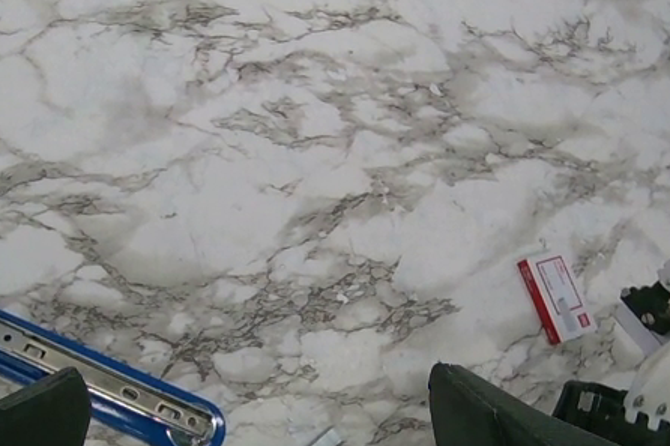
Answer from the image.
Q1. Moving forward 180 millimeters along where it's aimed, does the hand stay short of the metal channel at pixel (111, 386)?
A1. nope

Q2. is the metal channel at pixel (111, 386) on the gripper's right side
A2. nope

